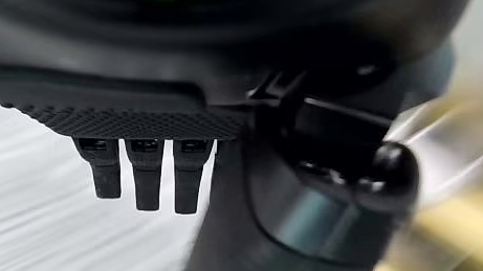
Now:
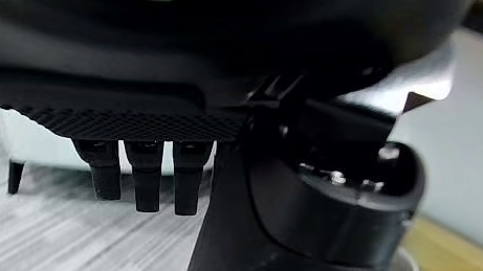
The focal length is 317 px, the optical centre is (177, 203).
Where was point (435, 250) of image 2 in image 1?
out of view
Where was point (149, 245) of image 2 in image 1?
hidden
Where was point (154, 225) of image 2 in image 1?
hidden
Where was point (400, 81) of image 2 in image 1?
moved
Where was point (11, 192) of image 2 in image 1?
hidden
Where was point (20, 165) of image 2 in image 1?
hidden
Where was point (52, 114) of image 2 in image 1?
on the gripper
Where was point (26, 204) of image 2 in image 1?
hidden
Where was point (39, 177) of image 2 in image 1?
hidden
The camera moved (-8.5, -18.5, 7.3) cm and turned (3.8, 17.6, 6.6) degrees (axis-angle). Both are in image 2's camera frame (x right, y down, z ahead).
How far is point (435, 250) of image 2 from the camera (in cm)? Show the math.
In image 1: out of view, so can't triangulate
Estimated depth ≈ 54.4 cm
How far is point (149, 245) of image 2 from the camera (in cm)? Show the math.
In image 1: hidden, so can't triangulate
Estimated depth ≈ 87.6 cm
